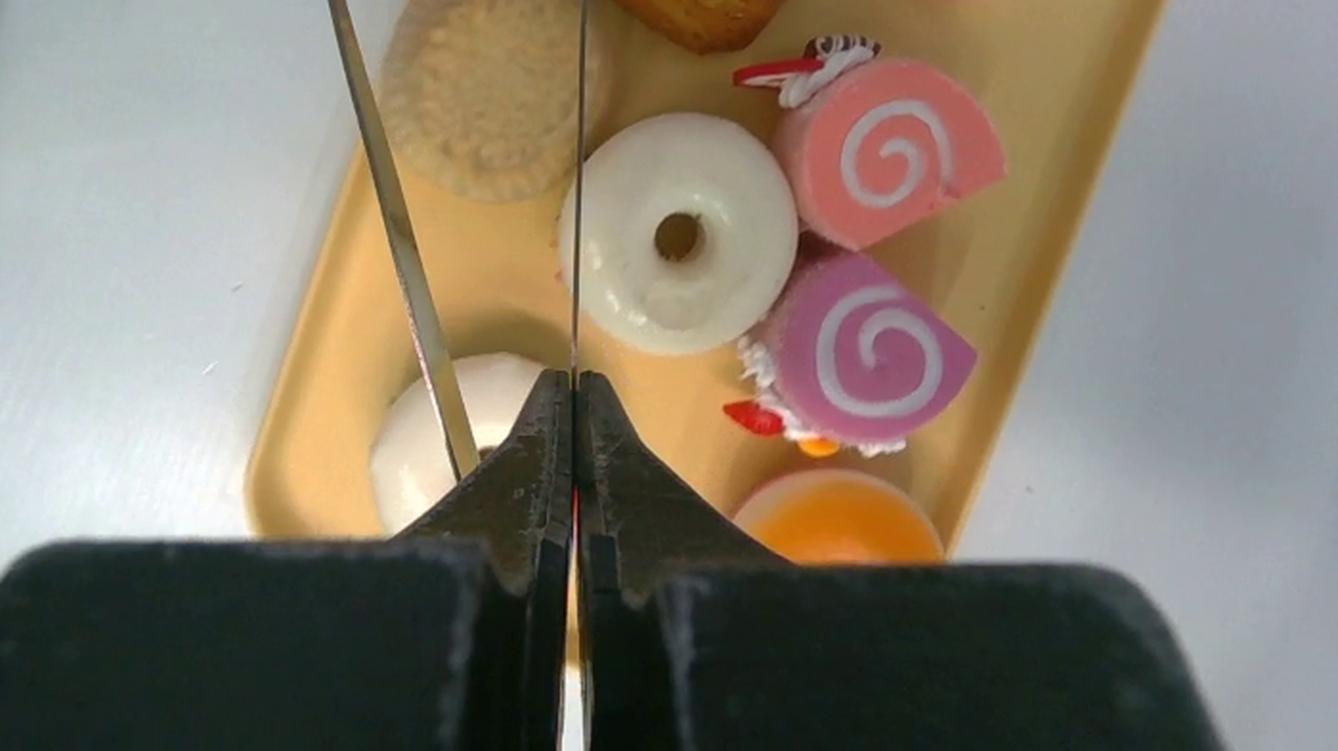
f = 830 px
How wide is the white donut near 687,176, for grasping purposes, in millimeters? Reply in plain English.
The white donut near 687,176 is approximately 60 mm in width.
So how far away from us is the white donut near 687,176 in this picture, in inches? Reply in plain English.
The range from the camera to the white donut near 687,176 is 8.9 in.
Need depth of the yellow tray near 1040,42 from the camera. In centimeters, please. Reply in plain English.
The range from the camera to the yellow tray near 1040,42 is 26.8 cm.
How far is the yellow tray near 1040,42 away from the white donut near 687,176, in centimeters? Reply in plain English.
The distance separating the yellow tray near 1040,42 and the white donut near 687,176 is roughly 13.7 cm.
